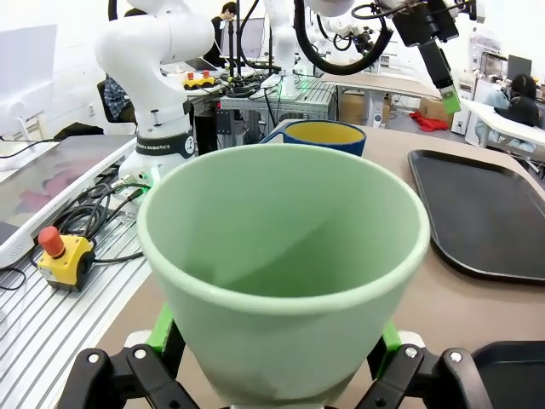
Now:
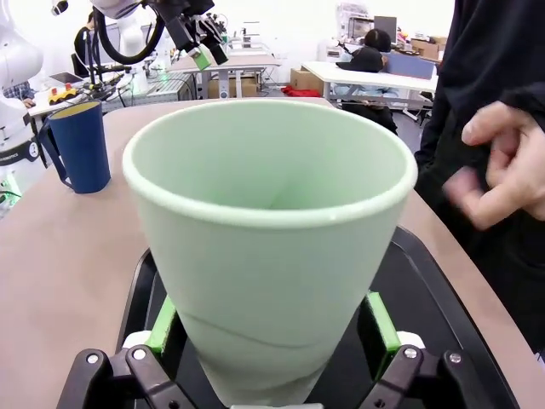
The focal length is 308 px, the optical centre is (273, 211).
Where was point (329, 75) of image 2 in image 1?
[497, 123]
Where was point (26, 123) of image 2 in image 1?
[186, 112]
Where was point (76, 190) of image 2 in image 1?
hidden
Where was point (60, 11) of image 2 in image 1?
out of view
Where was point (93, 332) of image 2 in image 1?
out of view
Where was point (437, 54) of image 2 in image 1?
out of view
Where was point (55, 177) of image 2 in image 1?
hidden
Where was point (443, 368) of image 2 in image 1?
on the gripper
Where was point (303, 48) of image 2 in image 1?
hidden
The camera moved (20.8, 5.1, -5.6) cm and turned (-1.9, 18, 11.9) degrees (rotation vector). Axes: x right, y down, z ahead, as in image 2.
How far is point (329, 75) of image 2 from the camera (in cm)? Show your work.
Same point in image 1: (497, 123)
Lens distortion: too large to triangulate
Estimated depth ≈ 115.7 cm
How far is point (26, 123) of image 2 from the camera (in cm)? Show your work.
Same point in image 1: (186, 112)
Lens distortion: too large to triangulate
Estimated depth ≈ 54.4 cm
